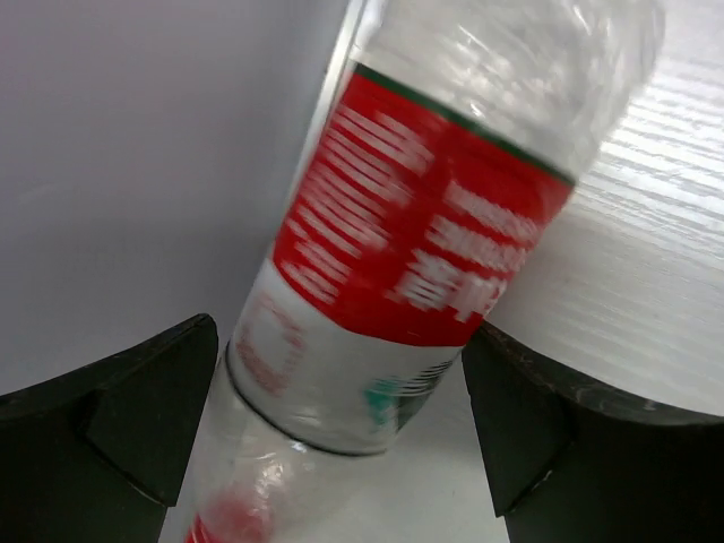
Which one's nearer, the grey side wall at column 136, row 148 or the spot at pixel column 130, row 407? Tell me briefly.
I'd say the spot at pixel column 130, row 407.
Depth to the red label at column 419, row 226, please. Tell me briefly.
Somewhere near 9.5 centimetres.
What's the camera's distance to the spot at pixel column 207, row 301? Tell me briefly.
I'd estimate 19.0 centimetres.
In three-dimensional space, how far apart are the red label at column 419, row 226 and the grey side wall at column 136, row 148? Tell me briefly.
Straight line: 14.3 centimetres.
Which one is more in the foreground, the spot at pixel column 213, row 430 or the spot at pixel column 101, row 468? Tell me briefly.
the spot at pixel column 101, row 468
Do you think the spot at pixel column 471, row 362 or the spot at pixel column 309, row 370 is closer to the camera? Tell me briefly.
The spot at pixel column 309, row 370, I think.
